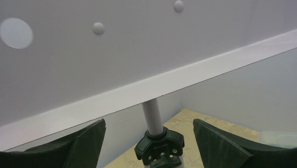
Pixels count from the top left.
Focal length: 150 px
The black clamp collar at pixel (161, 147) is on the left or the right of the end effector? Right
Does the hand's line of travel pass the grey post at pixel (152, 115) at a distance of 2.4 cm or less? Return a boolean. True
